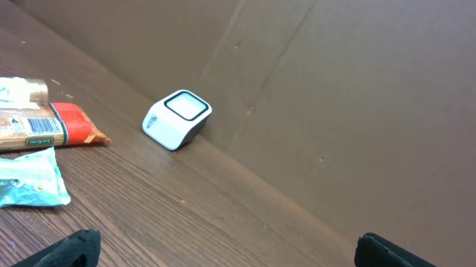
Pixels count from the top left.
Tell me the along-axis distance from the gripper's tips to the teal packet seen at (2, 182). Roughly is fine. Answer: about 6 inches
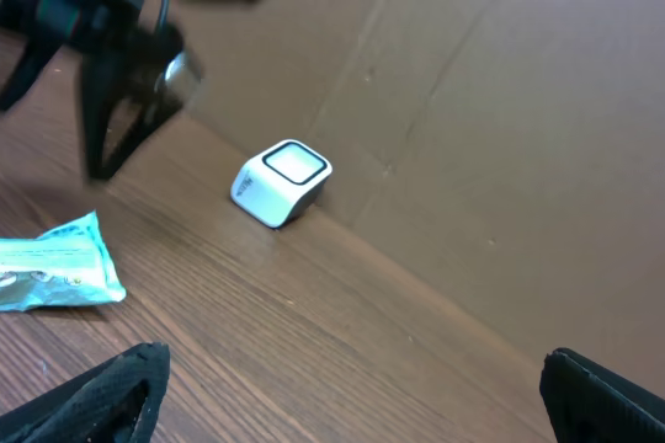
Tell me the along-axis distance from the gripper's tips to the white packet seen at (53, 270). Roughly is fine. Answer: about 6 inches
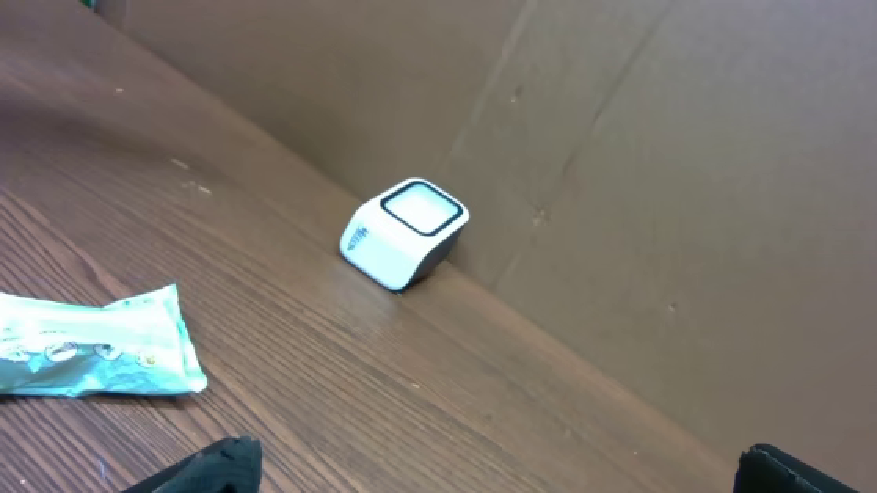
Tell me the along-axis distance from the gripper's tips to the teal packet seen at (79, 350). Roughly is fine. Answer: about 6 inches
